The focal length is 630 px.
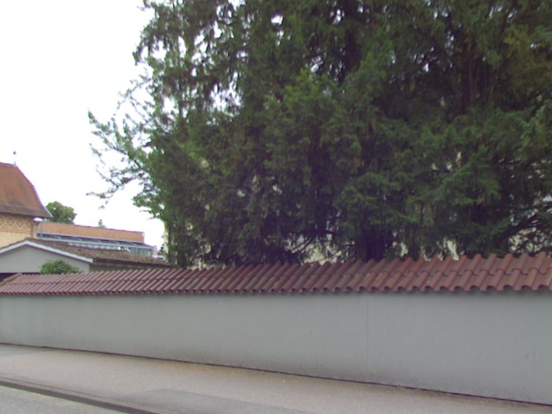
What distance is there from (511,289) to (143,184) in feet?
56.3

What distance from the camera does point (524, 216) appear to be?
11998 millimetres

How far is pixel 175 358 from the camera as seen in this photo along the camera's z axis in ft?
38.9

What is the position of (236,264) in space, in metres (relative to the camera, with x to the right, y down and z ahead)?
(-0.84, 1.21, 13.62)

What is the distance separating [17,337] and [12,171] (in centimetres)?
3947

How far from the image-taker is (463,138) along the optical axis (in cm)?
945

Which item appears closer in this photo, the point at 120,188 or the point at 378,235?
the point at 378,235

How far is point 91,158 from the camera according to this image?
22599 millimetres

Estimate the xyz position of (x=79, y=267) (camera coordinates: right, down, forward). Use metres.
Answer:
(-6.73, 2.04, 21.62)

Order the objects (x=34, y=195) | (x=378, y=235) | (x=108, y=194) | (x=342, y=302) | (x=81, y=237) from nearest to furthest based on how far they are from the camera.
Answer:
(x=342, y=302), (x=378, y=235), (x=108, y=194), (x=34, y=195), (x=81, y=237)

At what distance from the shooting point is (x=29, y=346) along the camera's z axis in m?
15.7

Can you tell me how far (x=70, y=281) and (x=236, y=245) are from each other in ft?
15.7

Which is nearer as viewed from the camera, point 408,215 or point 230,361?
point 408,215

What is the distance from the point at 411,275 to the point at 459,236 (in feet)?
5.24

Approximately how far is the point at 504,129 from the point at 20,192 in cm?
4800

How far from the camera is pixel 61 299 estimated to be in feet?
48.7

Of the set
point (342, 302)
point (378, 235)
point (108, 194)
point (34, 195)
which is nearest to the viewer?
point (342, 302)

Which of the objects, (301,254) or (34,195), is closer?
(301,254)

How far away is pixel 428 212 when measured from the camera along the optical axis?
928cm

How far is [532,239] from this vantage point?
12.3 m

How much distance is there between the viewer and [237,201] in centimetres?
1136

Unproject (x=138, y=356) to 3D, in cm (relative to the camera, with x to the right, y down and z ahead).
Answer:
(-281, 298, 1267)

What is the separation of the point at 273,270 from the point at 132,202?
50.4 feet
